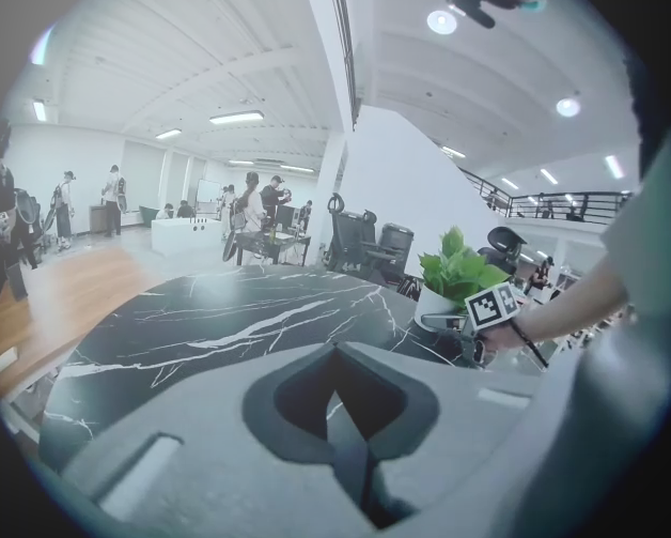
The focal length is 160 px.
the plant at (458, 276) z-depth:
12.5 in
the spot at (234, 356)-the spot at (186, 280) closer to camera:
the spot at (234, 356)
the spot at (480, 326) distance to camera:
8.9 in
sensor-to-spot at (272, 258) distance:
59.4 in
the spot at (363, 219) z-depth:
81.0 in
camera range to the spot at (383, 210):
131.7 in
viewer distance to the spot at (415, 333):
13.4 in
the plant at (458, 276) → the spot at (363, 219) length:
73.4 in
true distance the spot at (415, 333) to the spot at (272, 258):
56.5 in
